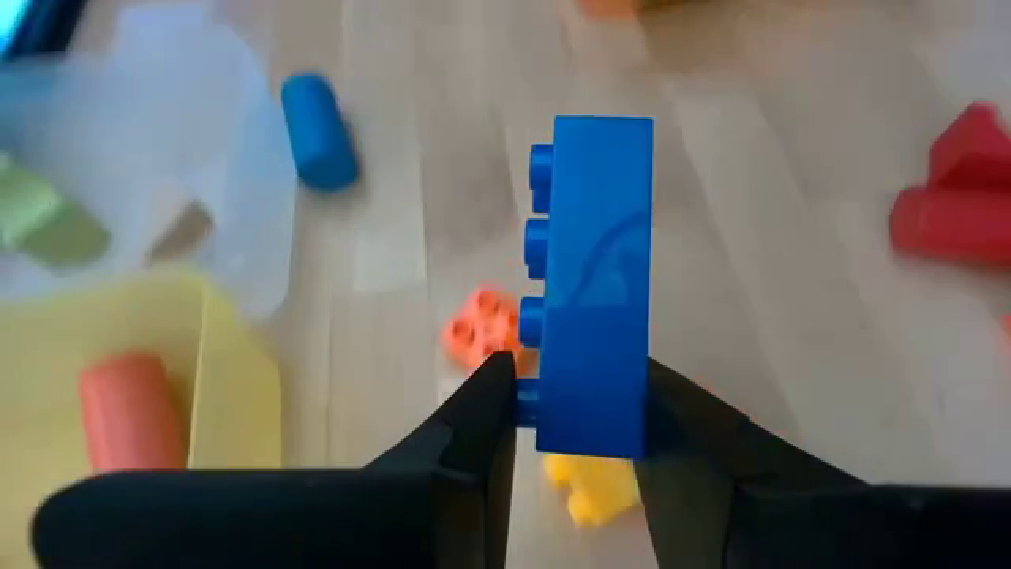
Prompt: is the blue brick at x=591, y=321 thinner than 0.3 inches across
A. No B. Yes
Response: A.

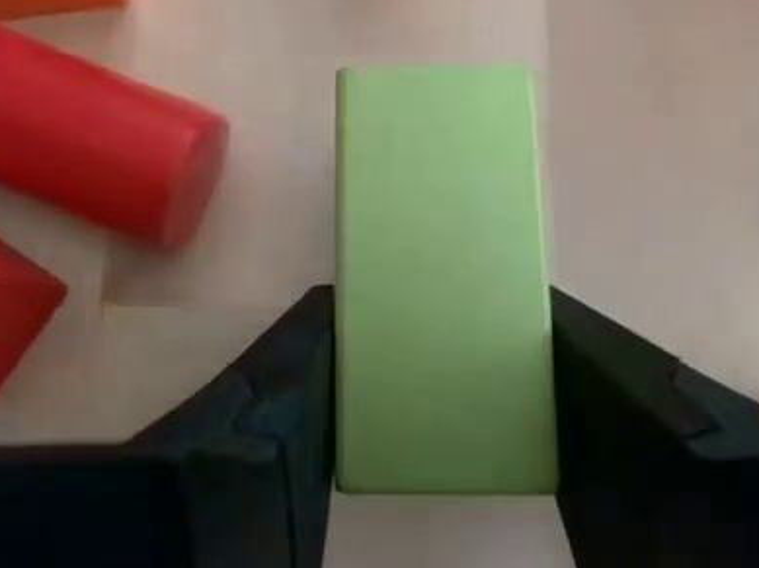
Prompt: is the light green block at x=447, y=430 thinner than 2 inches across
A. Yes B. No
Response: A.

